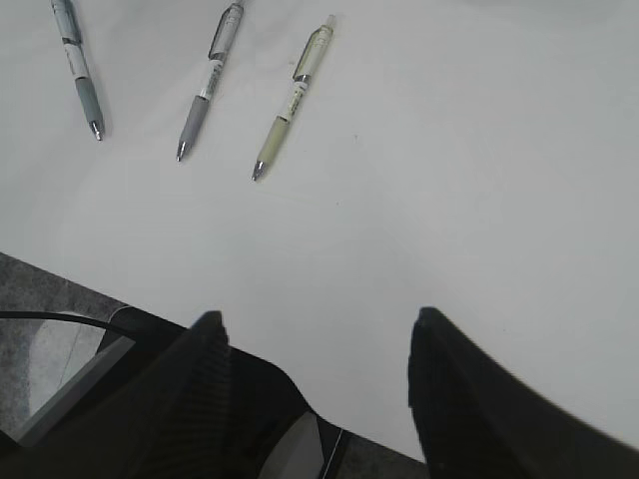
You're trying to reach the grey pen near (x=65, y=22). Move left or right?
Left

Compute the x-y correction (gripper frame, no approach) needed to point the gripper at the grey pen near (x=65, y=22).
Left 20.7 centimetres and up 5.3 centimetres

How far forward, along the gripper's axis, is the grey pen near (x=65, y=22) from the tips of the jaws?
36.0 centimetres

